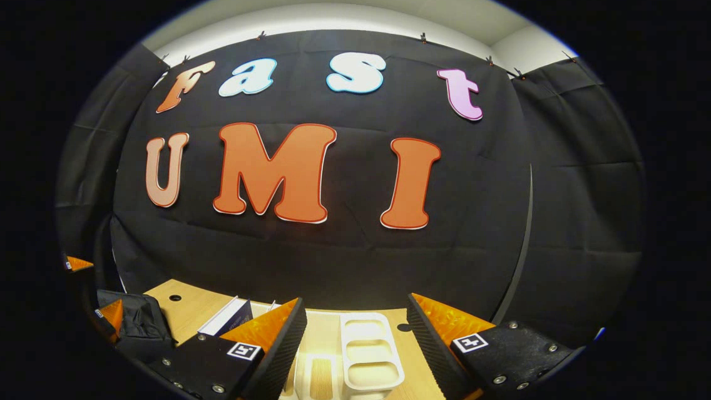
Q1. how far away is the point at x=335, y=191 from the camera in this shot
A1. ~542 mm

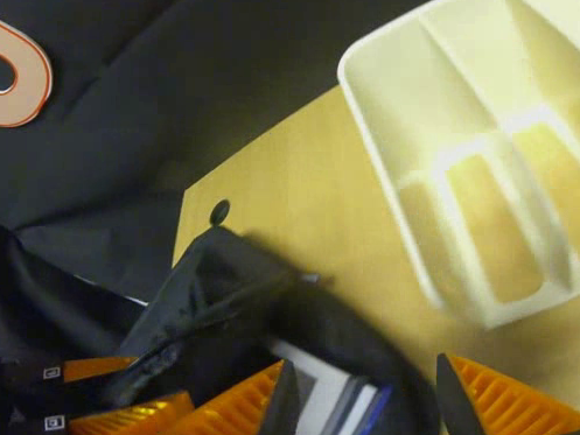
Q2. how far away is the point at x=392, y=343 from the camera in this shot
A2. ~329 mm

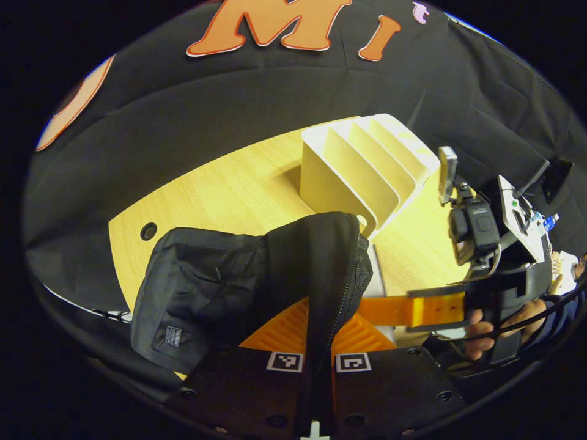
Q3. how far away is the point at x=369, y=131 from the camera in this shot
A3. ~470 mm

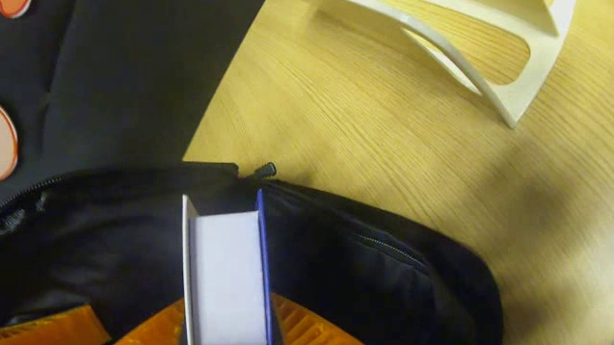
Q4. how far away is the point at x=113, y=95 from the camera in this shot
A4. ~456 mm

